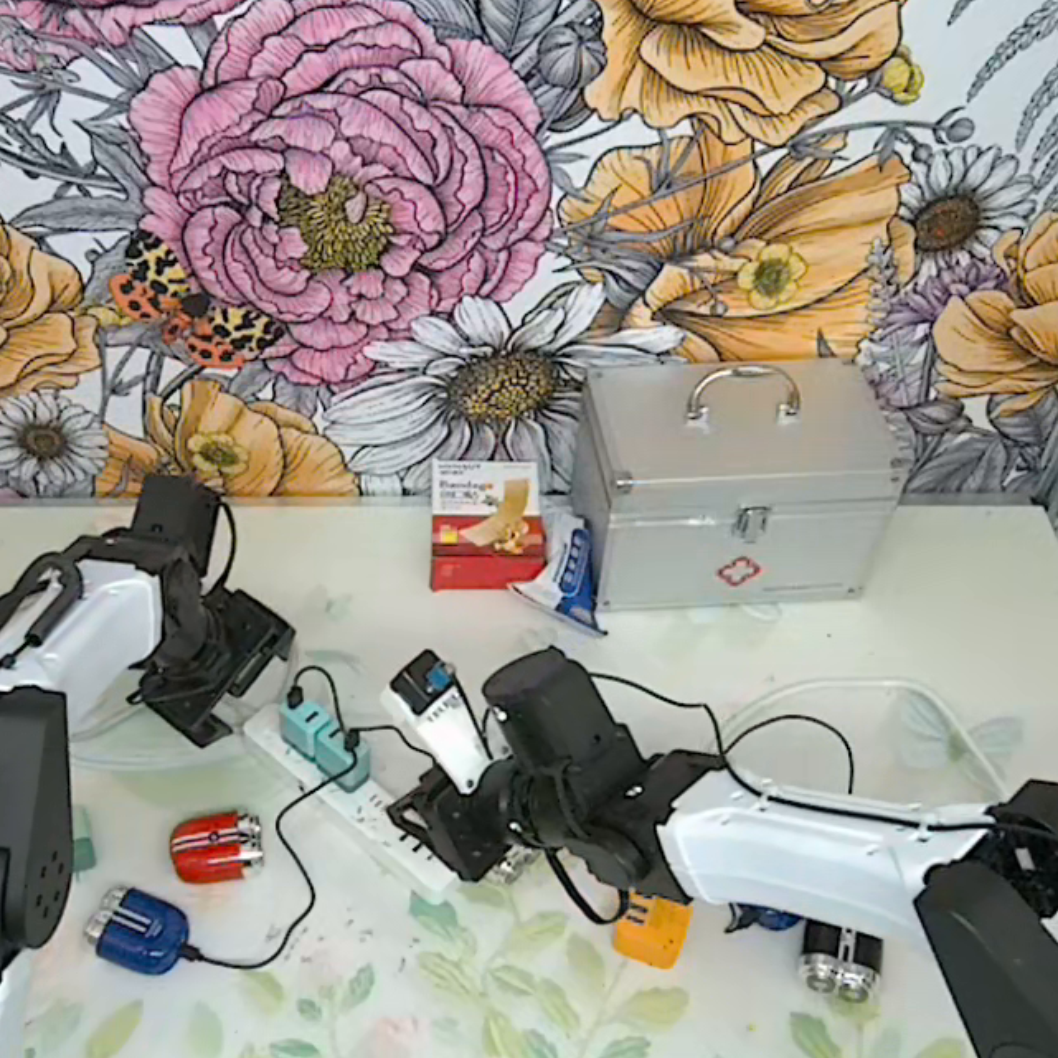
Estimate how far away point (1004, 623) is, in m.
1.157
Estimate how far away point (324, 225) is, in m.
1.044
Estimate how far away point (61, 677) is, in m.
0.654
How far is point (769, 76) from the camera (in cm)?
95.1
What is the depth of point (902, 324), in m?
1.128
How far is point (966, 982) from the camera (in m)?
0.516
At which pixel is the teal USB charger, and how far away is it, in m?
(309, 732), 0.988 m
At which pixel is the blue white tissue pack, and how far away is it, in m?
(565, 586), 1.126 m
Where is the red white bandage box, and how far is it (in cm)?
(487, 525), 116.9 cm
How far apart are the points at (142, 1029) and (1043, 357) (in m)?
0.973
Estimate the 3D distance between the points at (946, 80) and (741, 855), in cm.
65.6
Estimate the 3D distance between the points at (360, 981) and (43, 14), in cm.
74.1
